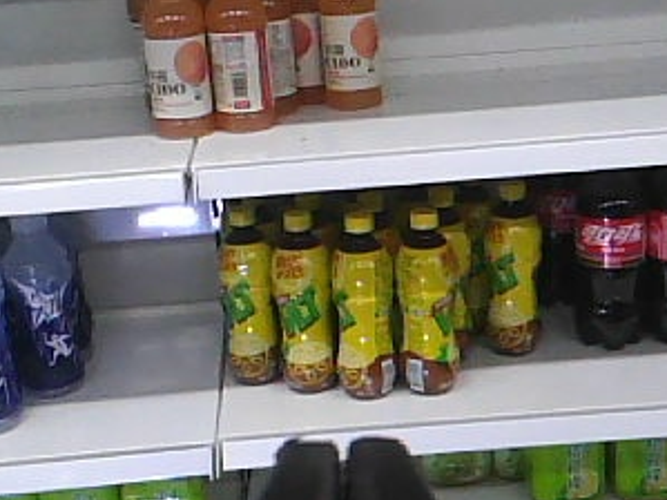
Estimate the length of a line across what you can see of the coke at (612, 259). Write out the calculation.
Physical size ≈ 7.1 cm
Opposite edges: (575, 258), (640, 260)
Size in the image = √((640 - 575)² + (260 - 258)²) = 65 px
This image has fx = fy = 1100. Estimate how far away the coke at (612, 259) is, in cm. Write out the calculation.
Depth = focal length × physical size / size in the image = 1100 × 7.1 / 65 = 120.2 cm
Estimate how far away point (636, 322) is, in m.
1.270
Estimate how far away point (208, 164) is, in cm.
104.8
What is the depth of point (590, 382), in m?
1.210
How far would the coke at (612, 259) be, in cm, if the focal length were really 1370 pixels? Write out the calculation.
Depth = focal length × physical size / size in the image = 1370 × 7.1 / 65 = 149.6 cm
